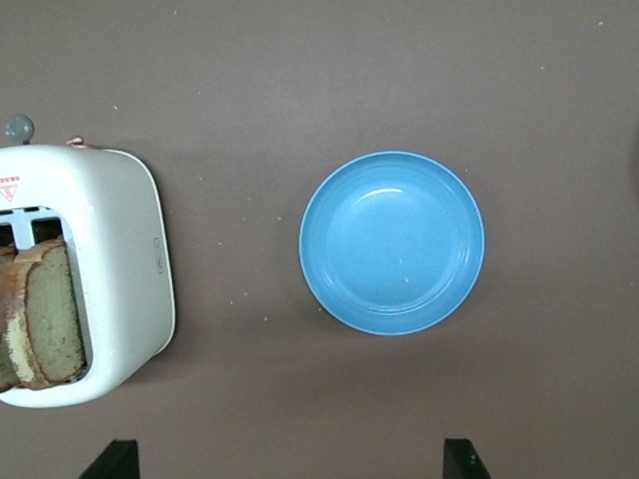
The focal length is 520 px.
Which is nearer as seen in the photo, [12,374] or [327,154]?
[12,374]

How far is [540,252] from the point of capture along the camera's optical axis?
57.5 centimetres

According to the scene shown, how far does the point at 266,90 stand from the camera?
564mm

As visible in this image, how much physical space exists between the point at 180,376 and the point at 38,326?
0.813ft

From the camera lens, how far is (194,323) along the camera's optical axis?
0.593m

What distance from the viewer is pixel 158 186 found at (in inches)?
22.74

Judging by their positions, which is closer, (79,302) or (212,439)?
(79,302)

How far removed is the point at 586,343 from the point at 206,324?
0.437 meters

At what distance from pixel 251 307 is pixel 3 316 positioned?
27.2cm

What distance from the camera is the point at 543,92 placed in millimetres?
557

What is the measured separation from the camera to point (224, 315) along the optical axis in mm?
591

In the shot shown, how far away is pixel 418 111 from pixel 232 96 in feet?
0.662

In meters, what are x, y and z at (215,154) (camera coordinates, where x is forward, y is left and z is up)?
(0.572, 0.114, 0.094)

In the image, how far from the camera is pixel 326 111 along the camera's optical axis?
0.565 meters

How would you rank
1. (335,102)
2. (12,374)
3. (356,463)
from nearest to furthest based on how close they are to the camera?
(12,374) < (335,102) < (356,463)

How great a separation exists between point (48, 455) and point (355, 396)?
1.234ft

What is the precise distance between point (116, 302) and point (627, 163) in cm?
54.3

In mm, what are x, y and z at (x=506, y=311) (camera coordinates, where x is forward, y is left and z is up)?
(583, -213, -82)

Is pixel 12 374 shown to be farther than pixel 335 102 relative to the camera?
No

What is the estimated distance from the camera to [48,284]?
39.6 centimetres

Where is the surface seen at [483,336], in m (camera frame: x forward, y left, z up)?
(0.586, -0.188, -0.112)

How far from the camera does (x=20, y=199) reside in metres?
0.419

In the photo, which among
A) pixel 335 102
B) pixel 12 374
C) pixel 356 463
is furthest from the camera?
pixel 356 463
